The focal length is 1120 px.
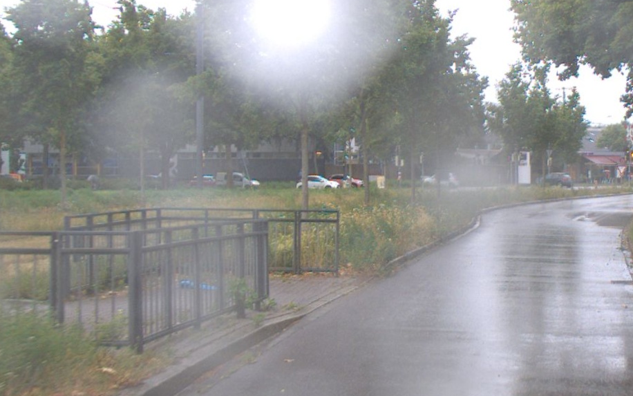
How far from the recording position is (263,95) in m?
20.1

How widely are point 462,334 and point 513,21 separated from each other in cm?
3269

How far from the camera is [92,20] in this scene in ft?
109

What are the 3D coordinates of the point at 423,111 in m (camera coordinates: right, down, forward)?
(3.20, -2.45, 33.21)

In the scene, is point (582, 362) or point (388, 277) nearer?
point (582, 362)

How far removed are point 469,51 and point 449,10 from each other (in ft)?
4.61

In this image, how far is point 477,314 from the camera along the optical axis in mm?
12503

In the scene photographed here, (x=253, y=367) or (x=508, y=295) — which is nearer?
(x=253, y=367)

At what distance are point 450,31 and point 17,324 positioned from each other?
109 ft

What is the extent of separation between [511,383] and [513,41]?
37.9m

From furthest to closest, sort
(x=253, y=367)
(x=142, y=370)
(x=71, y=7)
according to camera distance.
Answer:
(x=71, y=7), (x=253, y=367), (x=142, y=370)

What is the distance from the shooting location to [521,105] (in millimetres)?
59033

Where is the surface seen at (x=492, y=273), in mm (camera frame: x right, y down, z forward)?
(2773, 1137, 17516)

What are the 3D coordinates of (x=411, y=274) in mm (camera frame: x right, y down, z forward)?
(1477, 1141, 17312)

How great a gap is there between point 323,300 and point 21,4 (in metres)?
22.0

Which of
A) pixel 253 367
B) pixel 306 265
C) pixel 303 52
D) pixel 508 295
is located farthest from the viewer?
pixel 303 52

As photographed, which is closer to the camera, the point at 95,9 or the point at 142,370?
the point at 142,370

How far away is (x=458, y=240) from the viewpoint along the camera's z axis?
25.1 metres

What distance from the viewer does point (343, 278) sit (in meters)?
16.4

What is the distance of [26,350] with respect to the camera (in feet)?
24.4

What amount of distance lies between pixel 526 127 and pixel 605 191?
812 inches

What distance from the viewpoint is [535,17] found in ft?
135

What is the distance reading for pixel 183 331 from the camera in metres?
10.1
